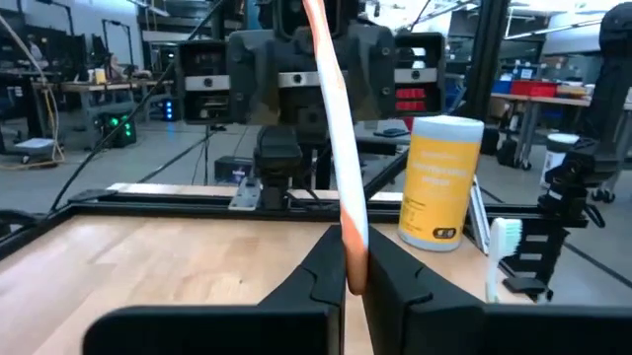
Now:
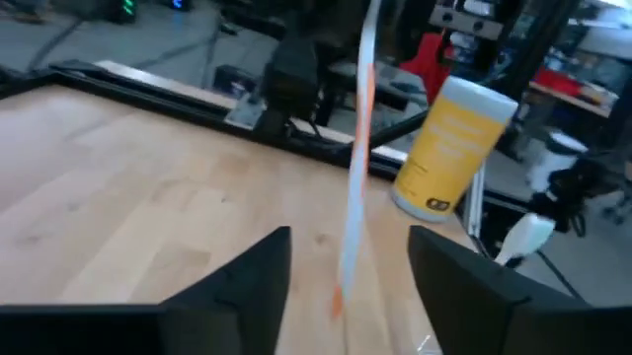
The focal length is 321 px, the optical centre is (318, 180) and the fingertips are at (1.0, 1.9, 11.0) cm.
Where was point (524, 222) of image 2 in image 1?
[495, 225]
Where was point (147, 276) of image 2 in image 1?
out of view
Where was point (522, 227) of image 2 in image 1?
[495, 231]
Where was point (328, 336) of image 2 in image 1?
out of view
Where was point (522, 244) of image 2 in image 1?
[500, 247]
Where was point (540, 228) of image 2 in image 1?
[509, 227]
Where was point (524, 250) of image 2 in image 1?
[505, 251]
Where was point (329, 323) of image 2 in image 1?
out of view
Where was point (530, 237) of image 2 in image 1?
[504, 238]
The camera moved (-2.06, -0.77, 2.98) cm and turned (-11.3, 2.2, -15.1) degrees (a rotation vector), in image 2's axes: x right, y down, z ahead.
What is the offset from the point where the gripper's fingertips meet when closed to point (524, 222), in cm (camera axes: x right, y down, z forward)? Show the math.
Same point in image 1: (495, 225)
Lens distortion: small
Without the rotation = (495, 225) rotated by (11.3, -2.2, 15.1) degrees = (467, 203)
Disparity in x = 467 - 524 = -57 px
Pixels from centre = 467 - 318 = 149 px
Depth = (focal length * move right - pixels from centre * move ahead) / disparity = (321 * (-2.06) - 149 * 2.98) / (-57) = (-661.26 - 444.02) / (-57) = -1105.28 / (-57) = 19.4 cm
Right of the camera ~ 12.7 cm
Down from the camera ~ 2.5 cm
From the fingertips = (right, down, depth) - fingertips = (12.7, 2.5, 19.4) - (1.0, 1.9, 11.0) = (11.7, 0.6, 8.4) cm
If I closed now, would that point be between the fingertips? no
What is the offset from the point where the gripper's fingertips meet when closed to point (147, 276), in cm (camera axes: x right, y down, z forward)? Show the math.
Same point in image 1: out of view, so can't triangulate
Depth ~ 28.1 cm
Right of the camera ~ -15.1 cm
Down from the camera ~ 8.5 cm
From the fingertips = (right, down, depth) - fingertips = (-15.1, 8.5, 28.1) - (1.0, 1.9, 11.0) = (-16.1, 6.6, 17.1) cm
If I closed now, would that point be between the fingertips? no
